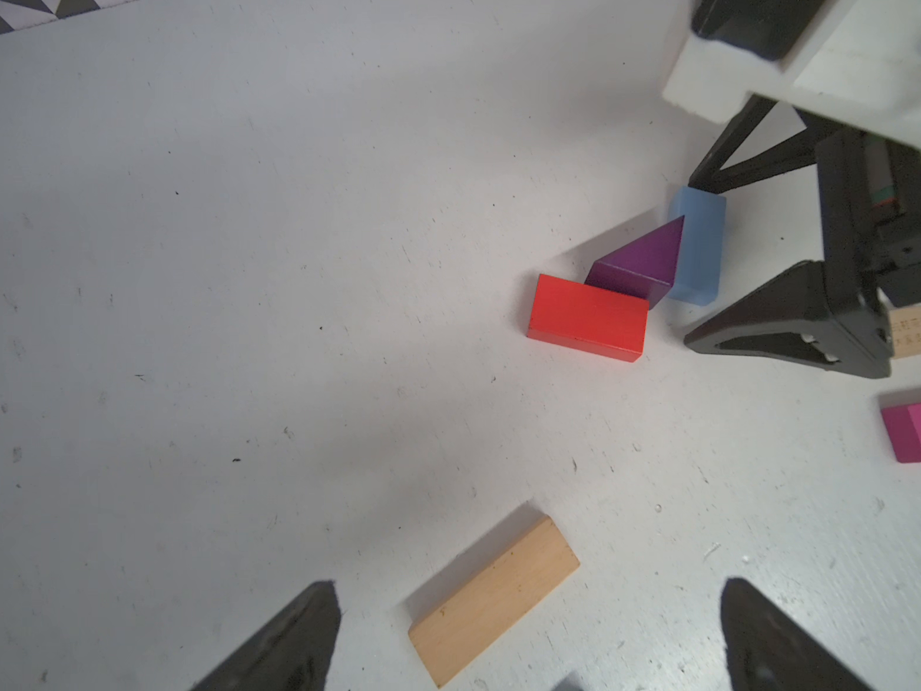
fingertip-to-red block at (586, 318) distance (inches):
5.2
EE vertical move in image to aim at the teal block at (696, 205):
up
fingertips to the plain tan wooden block at (453, 635) (inches; use signs: + is right and down and forward):
-0.8, 3.3, 1.4
